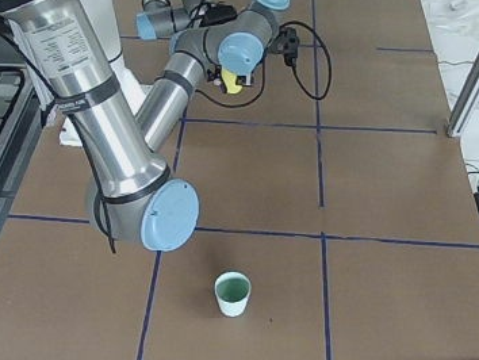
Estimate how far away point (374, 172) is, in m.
1.365
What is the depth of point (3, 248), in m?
1.220
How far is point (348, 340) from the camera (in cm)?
108.1
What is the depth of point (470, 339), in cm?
108.3
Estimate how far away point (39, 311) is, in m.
1.119
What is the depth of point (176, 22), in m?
1.380
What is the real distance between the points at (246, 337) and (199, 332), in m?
0.104
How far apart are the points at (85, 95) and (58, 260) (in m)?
0.617
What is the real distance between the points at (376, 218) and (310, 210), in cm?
16.8
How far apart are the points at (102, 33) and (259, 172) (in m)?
0.522
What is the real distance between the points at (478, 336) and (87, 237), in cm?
92.8
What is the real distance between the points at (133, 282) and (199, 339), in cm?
21.3
